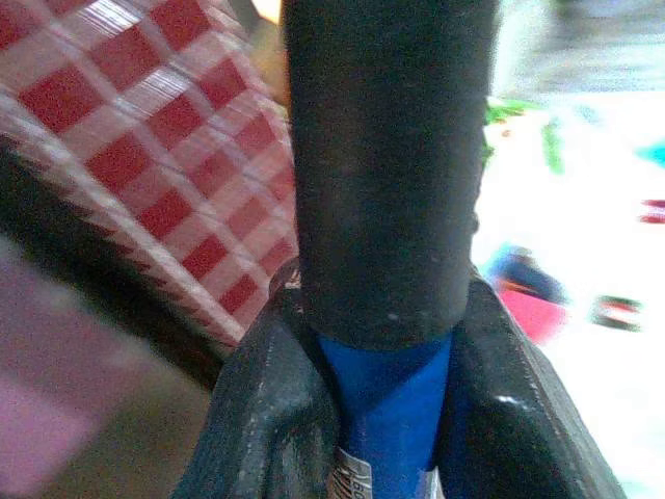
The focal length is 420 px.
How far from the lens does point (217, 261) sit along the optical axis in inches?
14.29

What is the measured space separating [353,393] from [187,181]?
299 millimetres

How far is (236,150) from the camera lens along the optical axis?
1.153 feet

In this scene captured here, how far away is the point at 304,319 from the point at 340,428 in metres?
0.019

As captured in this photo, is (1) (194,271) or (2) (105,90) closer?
(2) (105,90)

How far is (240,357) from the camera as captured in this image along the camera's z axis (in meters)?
0.062

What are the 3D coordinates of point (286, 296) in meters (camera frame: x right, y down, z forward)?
(-0.008, 0.009, 0.068)

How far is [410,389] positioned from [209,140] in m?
0.311

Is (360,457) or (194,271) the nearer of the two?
(360,457)

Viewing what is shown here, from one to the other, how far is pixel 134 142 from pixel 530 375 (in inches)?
11.97

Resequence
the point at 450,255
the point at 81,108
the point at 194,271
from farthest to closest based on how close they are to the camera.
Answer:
1. the point at 194,271
2. the point at 81,108
3. the point at 450,255

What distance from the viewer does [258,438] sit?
54mm

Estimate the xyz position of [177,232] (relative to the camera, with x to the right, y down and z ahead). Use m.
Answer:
(-0.124, -0.009, 0.332)

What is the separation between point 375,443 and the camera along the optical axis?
0.066m

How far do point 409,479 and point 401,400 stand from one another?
0.019 m

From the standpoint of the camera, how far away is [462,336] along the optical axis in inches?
2.51

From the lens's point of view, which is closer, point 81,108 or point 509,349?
point 509,349

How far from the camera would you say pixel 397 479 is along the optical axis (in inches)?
2.75

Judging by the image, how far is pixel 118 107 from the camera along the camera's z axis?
283 millimetres

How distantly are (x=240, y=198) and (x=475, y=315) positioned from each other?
320 mm

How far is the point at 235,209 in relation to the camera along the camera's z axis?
36.3cm

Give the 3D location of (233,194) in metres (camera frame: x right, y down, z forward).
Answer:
(-0.086, -0.042, 0.360)

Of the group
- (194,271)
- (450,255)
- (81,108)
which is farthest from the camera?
(194,271)
